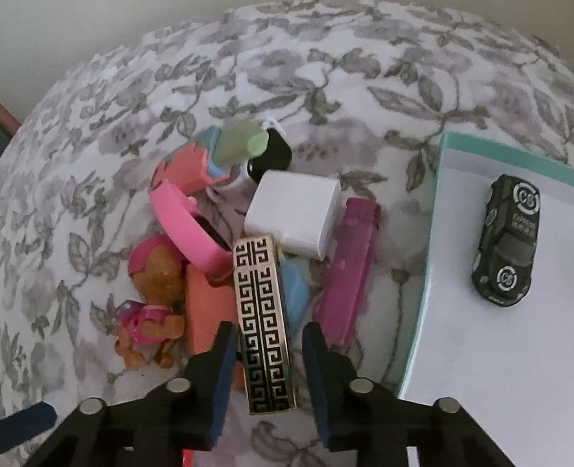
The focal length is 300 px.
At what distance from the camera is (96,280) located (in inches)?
7.60

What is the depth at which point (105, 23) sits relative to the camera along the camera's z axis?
43.4 centimetres

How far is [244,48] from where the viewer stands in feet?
0.937

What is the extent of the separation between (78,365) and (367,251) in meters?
0.218

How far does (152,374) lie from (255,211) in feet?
0.384

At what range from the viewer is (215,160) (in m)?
0.159

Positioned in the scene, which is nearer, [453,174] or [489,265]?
[489,265]

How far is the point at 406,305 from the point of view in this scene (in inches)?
5.51

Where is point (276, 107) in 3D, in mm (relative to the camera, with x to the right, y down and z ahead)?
(-7, -102, 224)

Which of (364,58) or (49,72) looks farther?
(49,72)

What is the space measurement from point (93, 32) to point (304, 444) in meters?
0.813

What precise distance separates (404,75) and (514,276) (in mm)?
175

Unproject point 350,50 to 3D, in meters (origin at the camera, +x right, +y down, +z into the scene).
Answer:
(0.064, -0.177, 0.240)

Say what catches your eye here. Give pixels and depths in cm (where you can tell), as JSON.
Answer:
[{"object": "brown toy dog", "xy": [156, 294], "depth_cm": 14.7}, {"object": "white tray", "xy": [436, 222]}, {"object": "magenta bar", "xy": [349, 270], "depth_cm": 14.7}, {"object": "floral bench", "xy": [309, 74], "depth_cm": 23.4}, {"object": "pink band", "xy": [189, 227]}, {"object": "orange block", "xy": [206, 311], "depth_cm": 14.1}]

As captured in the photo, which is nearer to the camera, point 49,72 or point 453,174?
point 453,174

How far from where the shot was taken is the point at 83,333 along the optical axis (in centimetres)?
17.6

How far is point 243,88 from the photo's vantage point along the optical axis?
0.246 m

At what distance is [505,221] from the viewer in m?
0.115
